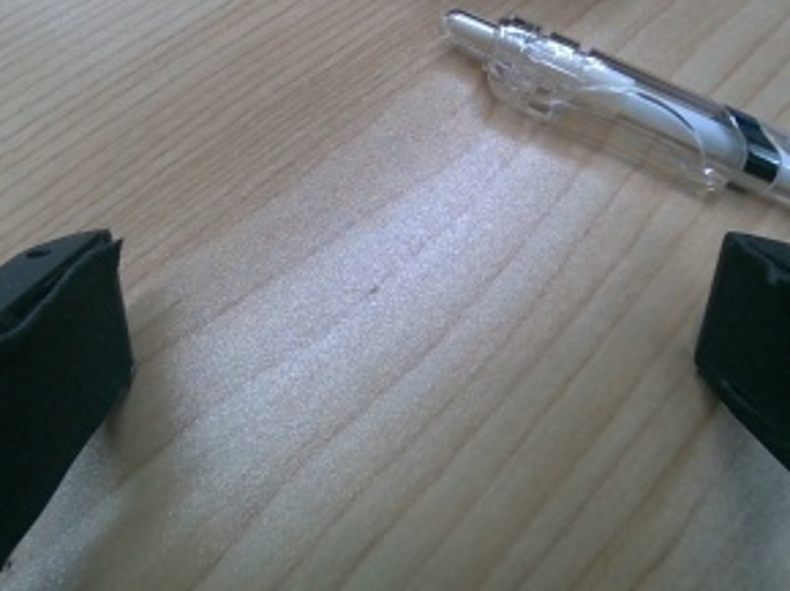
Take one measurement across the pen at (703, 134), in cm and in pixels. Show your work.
Real size ≈ 1.5 cm
Opposite edges: (685, 181), (717, 103)
Size in pixels = √((717 − 685)² + (181 − 103)²) = 84 px
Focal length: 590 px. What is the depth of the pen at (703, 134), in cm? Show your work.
Depth = focal length × real size ÷ size in pixels = 590 × 1.5 ÷ 84 = 10.5 cm
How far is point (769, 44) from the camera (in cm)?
12.4
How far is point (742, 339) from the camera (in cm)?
7.8
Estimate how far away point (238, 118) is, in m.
0.114
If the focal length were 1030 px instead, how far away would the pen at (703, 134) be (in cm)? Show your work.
Depth = focal length × real size ÷ size in pixels = 1030 × 1.5 ÷ 84 = 18.4 cm
